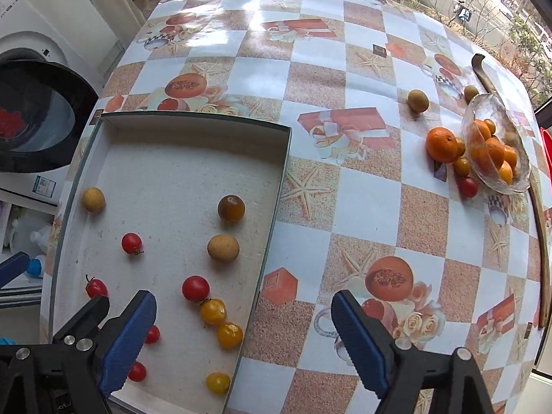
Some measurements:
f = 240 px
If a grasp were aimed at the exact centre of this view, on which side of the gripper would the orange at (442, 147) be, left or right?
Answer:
right
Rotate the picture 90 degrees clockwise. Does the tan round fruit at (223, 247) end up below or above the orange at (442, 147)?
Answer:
above
